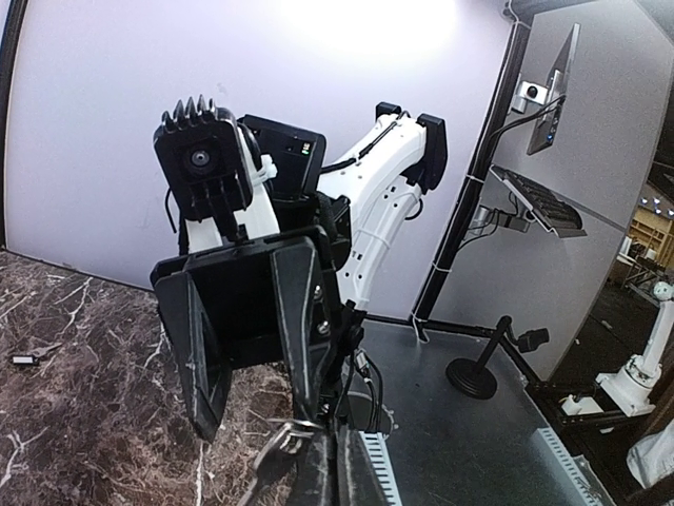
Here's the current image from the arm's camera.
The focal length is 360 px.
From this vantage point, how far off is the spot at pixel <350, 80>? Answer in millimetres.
about 596 mm

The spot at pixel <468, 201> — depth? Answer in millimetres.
about 690 mm

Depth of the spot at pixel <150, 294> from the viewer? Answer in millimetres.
about 623 mm

